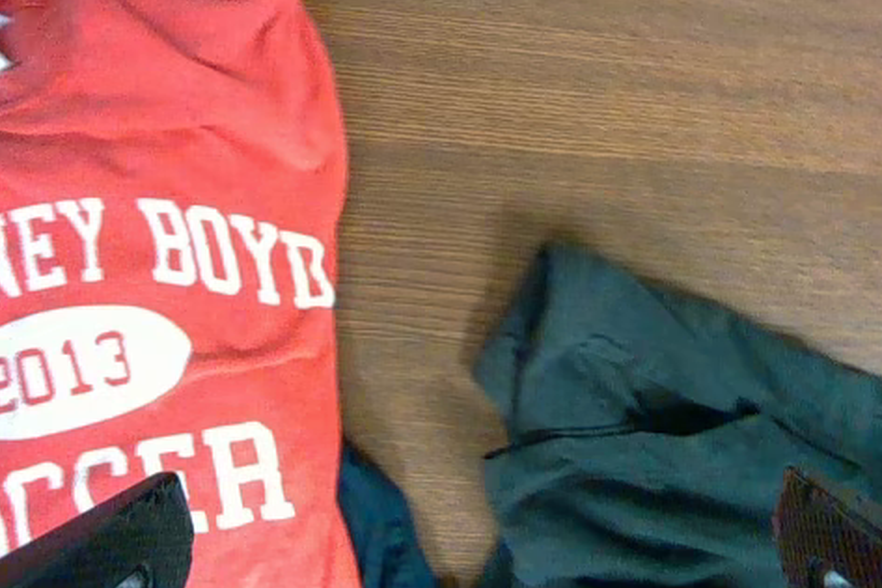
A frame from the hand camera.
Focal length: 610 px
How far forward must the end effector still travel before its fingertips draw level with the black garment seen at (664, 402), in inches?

Roughly 7.5in.

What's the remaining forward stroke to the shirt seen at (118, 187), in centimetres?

21.1cm or so.

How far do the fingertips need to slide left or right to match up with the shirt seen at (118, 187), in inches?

7.0in to the left to line up with the shirt seen at (118, 187).

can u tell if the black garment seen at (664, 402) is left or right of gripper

The black garment seen at (664, 402)? right.

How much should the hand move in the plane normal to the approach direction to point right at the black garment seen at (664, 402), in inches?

The sideways and vertical offset from the gripper's axis to the black garment seen at (664, 402) is 3.7in to the right and 4.8in down.

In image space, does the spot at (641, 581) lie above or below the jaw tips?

In the photo, the spot at (641, 581) is below the jaw tips.

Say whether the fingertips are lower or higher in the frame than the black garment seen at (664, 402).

In the frame, the fingertips appear lower than the black garment seen at (664, 402).

